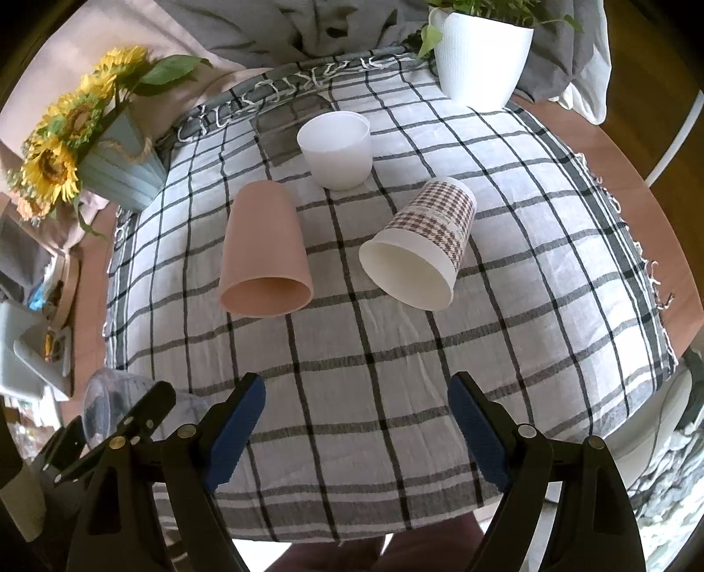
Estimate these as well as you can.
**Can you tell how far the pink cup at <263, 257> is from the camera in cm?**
17.6 cm.

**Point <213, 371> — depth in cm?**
22.3 cm.

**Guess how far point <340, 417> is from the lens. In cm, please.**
19.7 cm.

